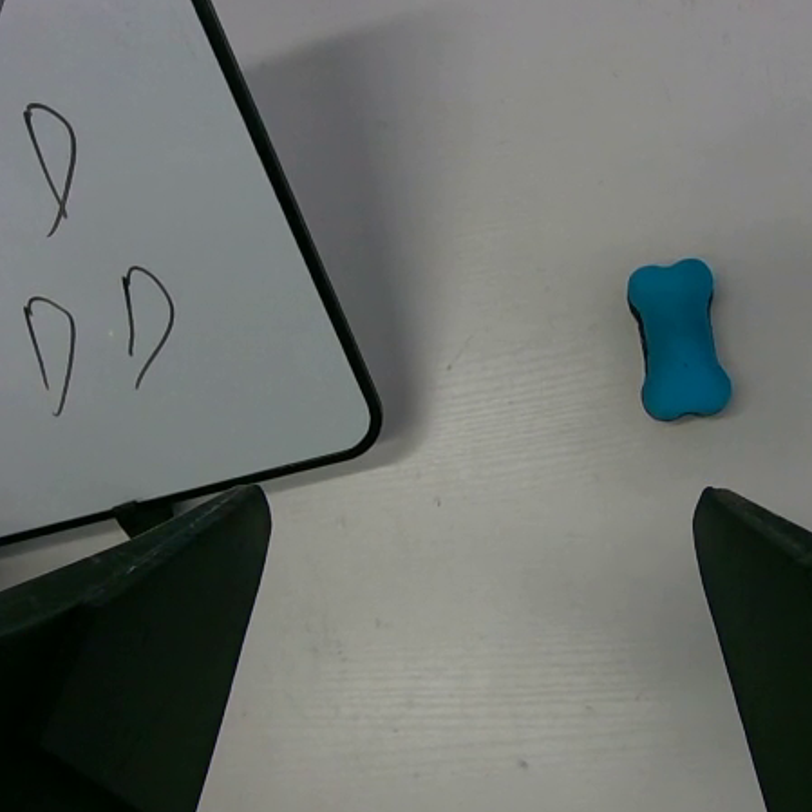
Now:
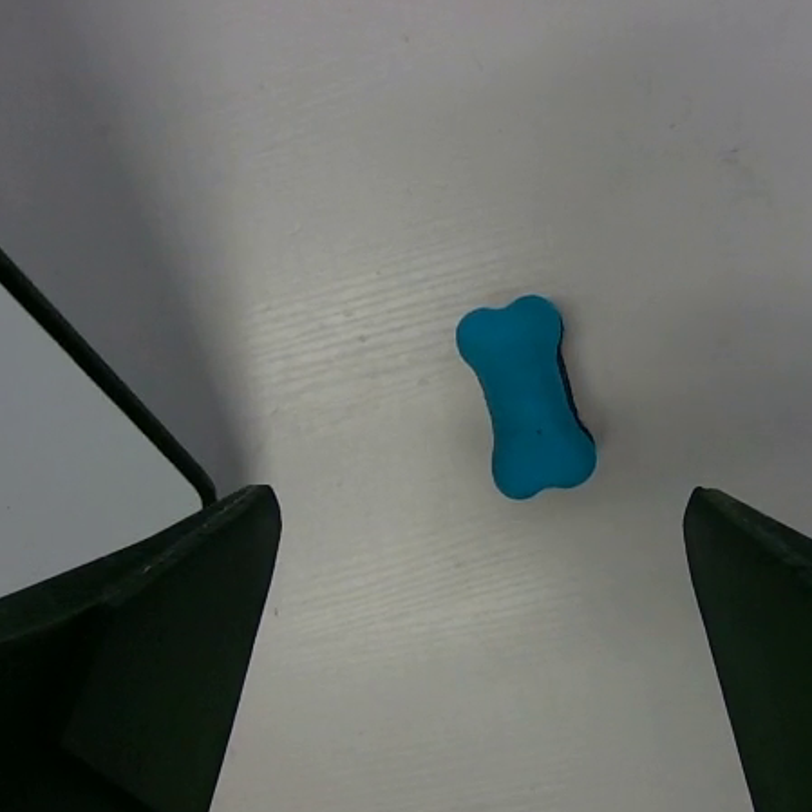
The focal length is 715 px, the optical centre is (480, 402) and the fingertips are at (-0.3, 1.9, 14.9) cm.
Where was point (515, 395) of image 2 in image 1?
[668, 333]
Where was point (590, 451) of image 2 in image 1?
[726, 385]
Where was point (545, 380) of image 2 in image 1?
[695, 323]
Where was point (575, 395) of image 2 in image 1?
[718, 344]
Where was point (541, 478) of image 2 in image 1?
[683, 404]
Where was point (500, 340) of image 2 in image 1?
[662, 289]
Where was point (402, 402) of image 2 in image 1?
[572, 340]
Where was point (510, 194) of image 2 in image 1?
[682, 185]
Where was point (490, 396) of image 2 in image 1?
[647, 335]
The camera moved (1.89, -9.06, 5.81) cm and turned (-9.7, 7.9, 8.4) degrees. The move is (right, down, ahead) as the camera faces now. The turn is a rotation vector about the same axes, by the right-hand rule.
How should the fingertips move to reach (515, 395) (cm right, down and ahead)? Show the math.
Same point in image 1: (668, 333)
Lens distortion: small
Without the rotation = (668, 333) rotated by (9.7, -7.9, -8.4) degrees = (549, 191)
Shift in y = 191 − 395 = -204 px
Pixels from centre = 191 − 402 = -211 px
Depth = (focal length × move down − pixels from centre × move ahead) / shift = (715 × (-9.06) − (-211) × 5.81) / (-204) = (-6477.9 − (-1225.91)) / (-204) = -5251.99 / (-204) = 25.7 cm
Right of the camera = (x − centre x) × depth / focal length = (515 − 480) × 25.7 / 715 = 1.3 cm
Down from the camera = (y − centre y) × depth / focal length = (395 − 402) × 25.7 / 715 = -0.3 cm
From the fingertips = (right, down, depth) − fingertips = (1.3, -0.3, 25.7) − (-0.3, 1.9, 14.9) = (1.6, -2.2, 10.8) cm
Would closing now pinch that exact spot? no
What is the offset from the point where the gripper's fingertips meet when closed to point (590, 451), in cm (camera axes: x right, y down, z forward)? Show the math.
Same point in image 1: (726, 385)
Lens distortion: small
Without the rotation = (726, 385) rotated by (9.7, -7.9, -8.4) degrees = (611, 237)
Shift in y = 237 − 451 = -214 px
Pixels from centre = 237 − 402 = -165 px
Depth = (focal length × move down − pixels from centre × move ahead) / shift = (715 × (-9.06) − (-165) × 5.81) / (-214) = (-6477.9 − (-958.65)) / (-214) = -5519.25 / (-214) = 25.8 cm
Right of the camera = (x − centre x) × depth / focal length = (590 − 480) × 25.8 / 715 = 4.0 cm
Down from the camera = (y − centre y) × depth / focal length = (451 − 402) × 25.8 / 715 = 1.8 cm
From the fingertips = (right, down, depth) − fingertips = (4.0, 1.8, 25.8) − (-0.3, 1.9, 14.9) = (4.3, -0.1, 10.9) cm
Would closing now pinch that exact spot? no
